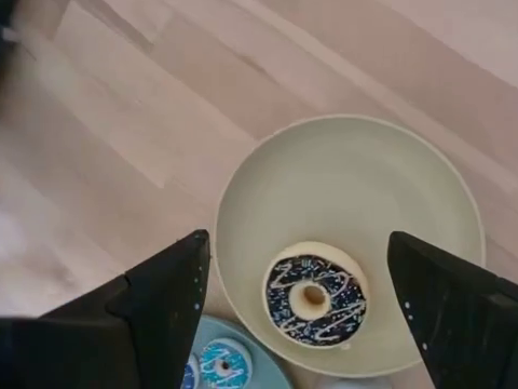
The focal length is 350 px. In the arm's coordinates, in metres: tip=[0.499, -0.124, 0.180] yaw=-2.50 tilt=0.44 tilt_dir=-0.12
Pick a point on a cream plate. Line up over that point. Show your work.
Cream plate: at (343, 182)
Where the gripper would land: (355, 204)
Offset right in the picture ≈ -0.010 m
Offset up in the picture ≈ 0.017 m
Picture right, in the arm's axes = (cos(yaw), sin(yaw)) = (cos(-2.50), sin(-2.50)) = (-0.801, -0.598)
Picture up, in the arm's axes = (-sin(yaw), cos(yaw)) = (0.598, -0.801)
Move = offset right * picture right + offset up * picture up = -0.010 * (-0.801, -0.598) + 0.017 * (0.598, -0.801) = (0.018, -0.008) m
Target = tip + move = (0.499, -0.124) + (0.018, -0.008) = (0.517, -0.132) m
Distance to move = sqrt(0.018^2 + (-0.008)^2) = 0.01970 m
Lined up before moving (within 0.02 m)? 0.01970 < 0.02, so yes
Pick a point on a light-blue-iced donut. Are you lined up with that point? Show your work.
Light-blue-iced donut: at (226, 360)
Where the gripper would land: (355, 204)
Offset right in the picture ≈ -0.109 m
Offset up in the picture ≈ -0.141 m
Picture right, in the arm's axes = (cos(yaw), sin(yaw)) = (cos(-2.50), sin(-2.50)) = (-0.801, -0.598)
Picture up, in the arm's axes = (-sin(yaw), cos(yaw)) = (0.598, -0.801)
Move = offset right * picture right + offset up * picture up = -0.109 * (-0.801, -0.598) + (-0.141) * (0.598, -0.801) = (0.003, 0.178) m
Target = tip + move = (0.499, -0.124) + (0.003, 0.178) = (0.502, 0.054) m
Distance to move = sqrt(0.003^2 + 0.178^2) = 0.178 m
Lined up (within 0.02 m)? 0.178 >= 0.02, so no
